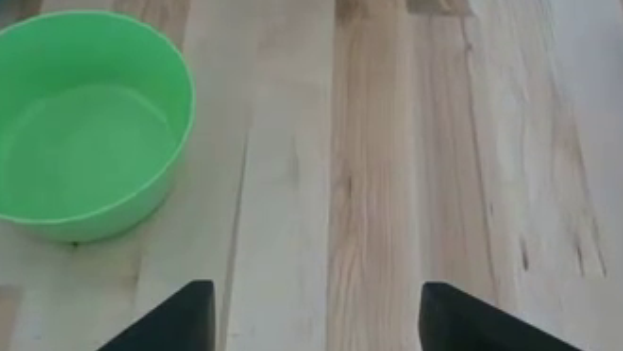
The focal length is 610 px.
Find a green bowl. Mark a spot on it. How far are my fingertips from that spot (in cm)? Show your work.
Where the fingertips would meet: pixel (319, 305), depth ≈ 10.9 cm
Green bowl: pixel (61, 123), depth ≈ 32.3 cm
Ahead = object depth - fingertip depth = 32.3 - 10.9 = 21.4 cm
Right of the fingertips ≈ -11.6 cm
Down from the fingertips ≈ -5.9 cm
Total distance = √(ahead² + right² + down²) = √(21.4² + (-11.6)² + (-5.9)²) = 25.0 cm
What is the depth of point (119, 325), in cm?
27.3
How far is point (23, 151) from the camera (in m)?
0.314
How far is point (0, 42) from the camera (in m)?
0.297
